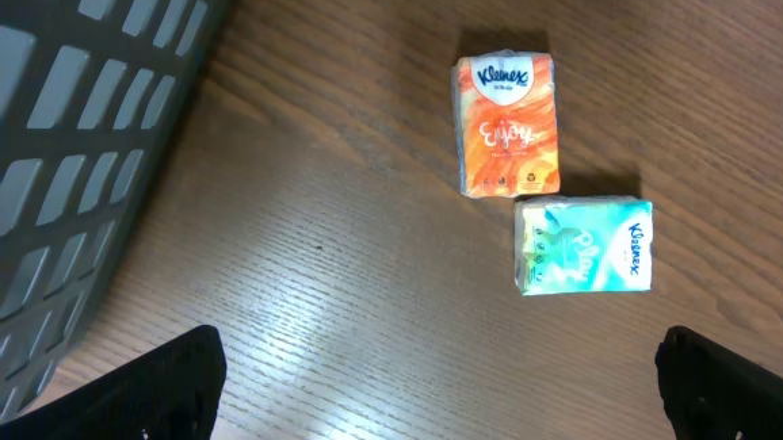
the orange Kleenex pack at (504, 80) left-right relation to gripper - Right.
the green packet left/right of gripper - Right.
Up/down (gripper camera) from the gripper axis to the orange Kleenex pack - Up.
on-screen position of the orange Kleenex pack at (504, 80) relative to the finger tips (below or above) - Above.
